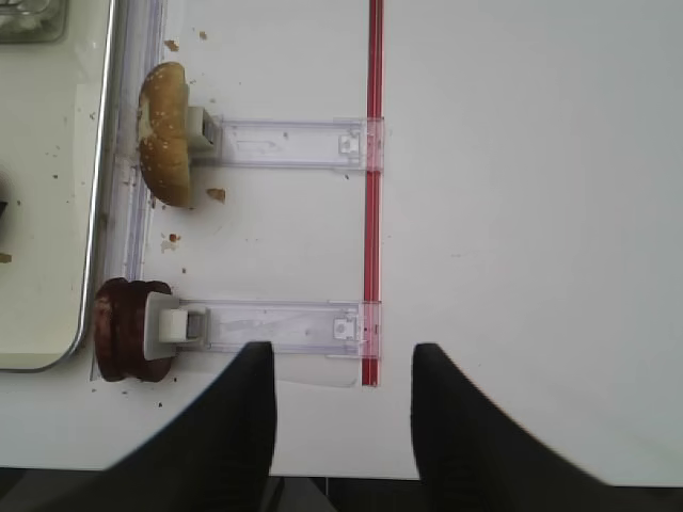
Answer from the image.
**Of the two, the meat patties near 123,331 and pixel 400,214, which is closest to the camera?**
meat patties near 123,331

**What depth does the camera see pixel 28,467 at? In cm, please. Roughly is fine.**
34

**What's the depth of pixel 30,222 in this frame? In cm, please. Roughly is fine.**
36

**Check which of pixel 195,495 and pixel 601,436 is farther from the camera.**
pixel 601,436

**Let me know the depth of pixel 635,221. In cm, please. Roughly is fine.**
37

